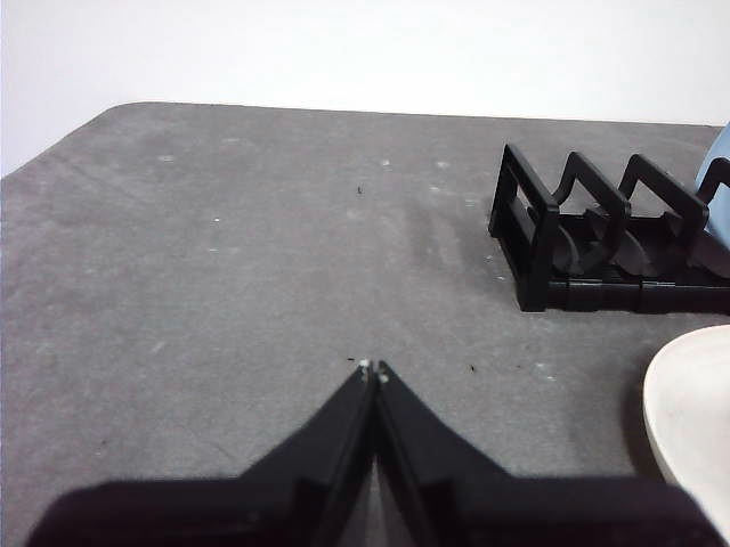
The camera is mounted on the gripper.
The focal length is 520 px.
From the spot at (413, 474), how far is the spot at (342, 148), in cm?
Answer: About 56.0 cm apart.
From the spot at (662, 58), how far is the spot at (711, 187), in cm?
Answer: About 39.5 cm apart.
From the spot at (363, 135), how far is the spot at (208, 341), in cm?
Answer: About 41.5 cm apart.
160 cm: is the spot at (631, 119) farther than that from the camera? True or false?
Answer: false
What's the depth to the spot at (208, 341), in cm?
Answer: 31.3 cm, roughly.
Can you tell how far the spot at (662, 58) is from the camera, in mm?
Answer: 713 mm from the camera.
